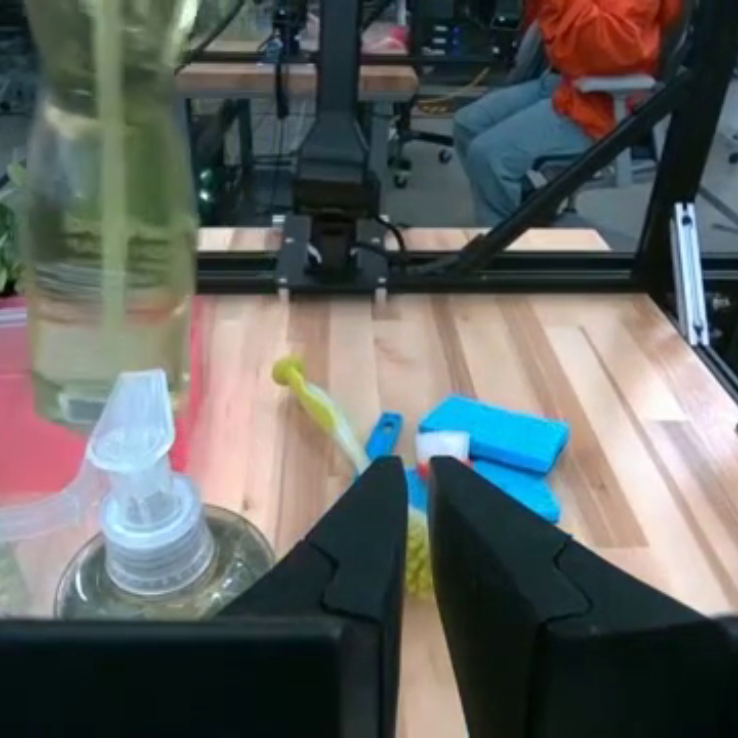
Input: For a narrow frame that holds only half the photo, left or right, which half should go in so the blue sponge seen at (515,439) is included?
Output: right
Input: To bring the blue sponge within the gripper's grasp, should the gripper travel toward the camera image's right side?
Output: yes
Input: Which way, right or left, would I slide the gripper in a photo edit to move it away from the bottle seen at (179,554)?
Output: right
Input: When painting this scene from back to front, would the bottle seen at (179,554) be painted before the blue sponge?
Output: no
